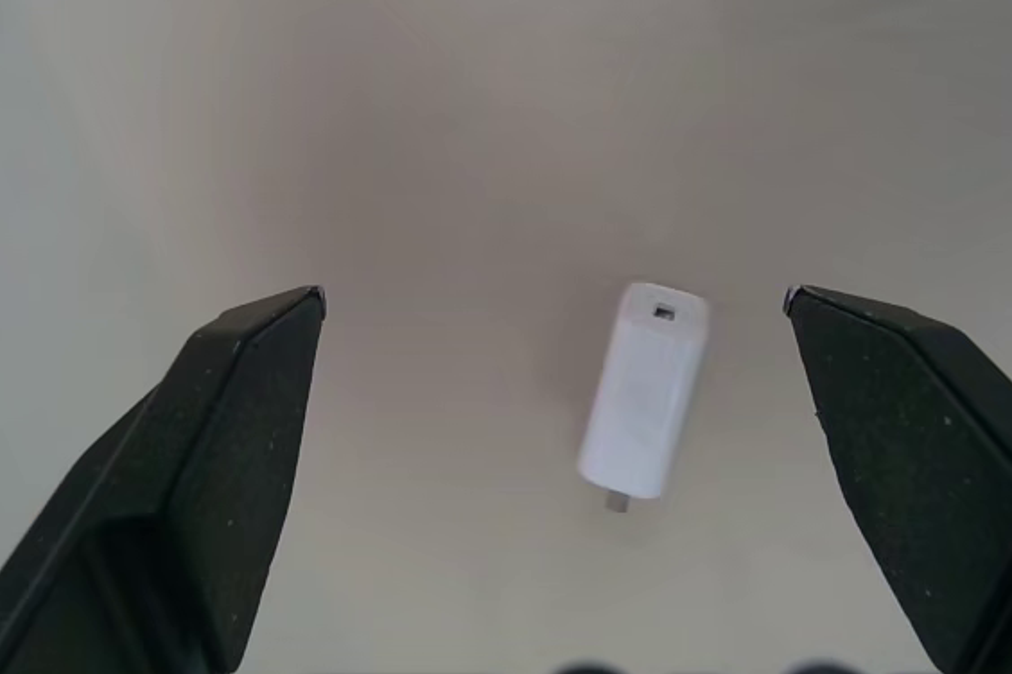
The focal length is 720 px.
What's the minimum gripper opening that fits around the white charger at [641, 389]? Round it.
The white charger at [641, 389]: about 2 cm.
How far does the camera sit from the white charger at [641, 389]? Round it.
17 cm, roughly.
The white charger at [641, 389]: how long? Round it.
It comes to about 5 cm.
